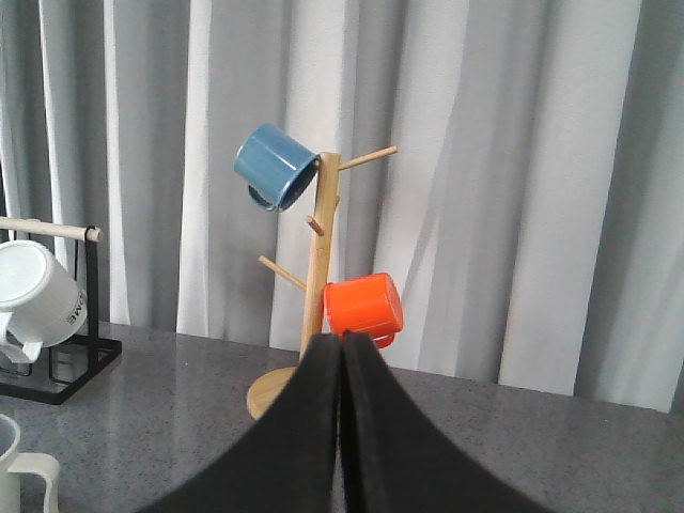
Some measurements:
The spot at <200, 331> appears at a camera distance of 75.2 cm.
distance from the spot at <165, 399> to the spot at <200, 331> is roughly 16.5 cm
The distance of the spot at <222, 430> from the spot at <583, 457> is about 38.3 cm.
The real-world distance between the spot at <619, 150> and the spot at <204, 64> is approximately 50.4 cm.
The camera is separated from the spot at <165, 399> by 59.4 cm.
